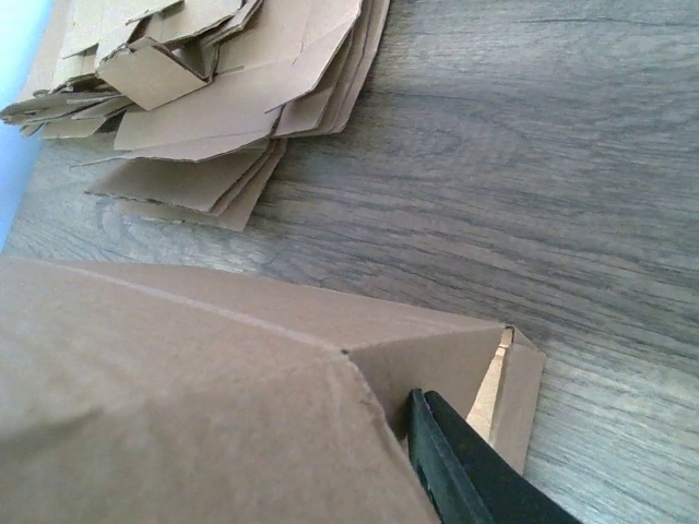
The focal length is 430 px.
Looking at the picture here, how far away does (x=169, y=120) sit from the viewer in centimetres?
36.4

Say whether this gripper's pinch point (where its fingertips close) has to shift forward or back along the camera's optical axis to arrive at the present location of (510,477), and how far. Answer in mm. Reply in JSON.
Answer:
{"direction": "back", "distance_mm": 38}

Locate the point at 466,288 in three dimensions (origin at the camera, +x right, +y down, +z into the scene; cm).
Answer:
(5.7, 1.3, 20.3)

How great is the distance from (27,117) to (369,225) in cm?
45.0

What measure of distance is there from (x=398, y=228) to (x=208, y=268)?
153mm

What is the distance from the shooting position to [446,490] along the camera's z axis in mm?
67

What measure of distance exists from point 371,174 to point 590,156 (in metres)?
0.112

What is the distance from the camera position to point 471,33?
0.763 ft

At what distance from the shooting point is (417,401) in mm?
88

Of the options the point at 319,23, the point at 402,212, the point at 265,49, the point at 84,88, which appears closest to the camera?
the point at 402,212

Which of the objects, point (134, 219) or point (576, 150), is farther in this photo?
point (134, 219)

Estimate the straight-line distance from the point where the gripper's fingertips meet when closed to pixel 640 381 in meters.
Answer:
0.127

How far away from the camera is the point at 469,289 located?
202 mm

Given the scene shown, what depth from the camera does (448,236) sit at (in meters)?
0.214

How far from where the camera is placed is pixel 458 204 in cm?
21.5

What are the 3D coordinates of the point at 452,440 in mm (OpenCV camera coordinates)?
(17, 29, 68)

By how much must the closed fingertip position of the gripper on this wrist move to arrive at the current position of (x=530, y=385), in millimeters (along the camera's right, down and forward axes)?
(70, 14, 72)

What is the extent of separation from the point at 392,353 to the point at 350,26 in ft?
0.705

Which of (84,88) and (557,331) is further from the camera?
(84,88)

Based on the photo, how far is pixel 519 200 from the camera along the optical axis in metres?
0.198

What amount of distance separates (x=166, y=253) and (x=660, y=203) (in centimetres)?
32.4

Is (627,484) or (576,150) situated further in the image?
(576,150)

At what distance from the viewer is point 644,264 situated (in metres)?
0.166

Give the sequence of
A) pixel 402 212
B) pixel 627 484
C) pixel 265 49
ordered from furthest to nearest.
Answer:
pixel 265 49, pixel 402 212, pixel 627 484

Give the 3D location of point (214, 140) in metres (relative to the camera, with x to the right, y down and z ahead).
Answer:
(-0.094, -0.086, 0.302)

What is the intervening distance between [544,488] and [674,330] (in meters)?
0.079

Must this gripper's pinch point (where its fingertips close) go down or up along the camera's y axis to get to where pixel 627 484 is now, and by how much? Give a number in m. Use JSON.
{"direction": "down", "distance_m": 0.047}
